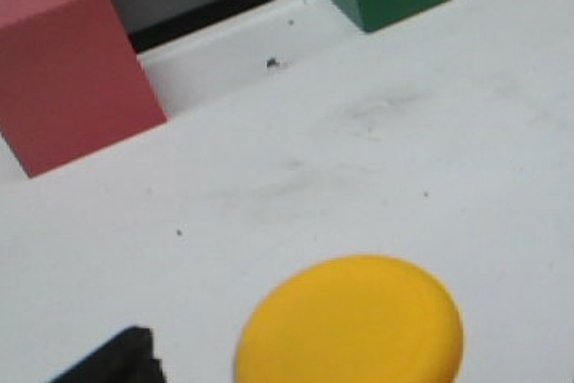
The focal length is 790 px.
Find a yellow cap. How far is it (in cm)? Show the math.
Location: (346, 359)
Edges: (237, 355), (460, 355)
Size in the image = 460 − 237 = 223 px
Physical size ≈ 3.6 cm
Depth = focal length × physical size / size in the image = 790 × 3.6 / 223 = 12.8 cm
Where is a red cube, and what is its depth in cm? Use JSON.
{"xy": [36, 37], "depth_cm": 29.2}
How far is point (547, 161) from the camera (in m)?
0.264
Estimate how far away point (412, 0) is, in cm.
35.4
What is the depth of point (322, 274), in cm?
13.6
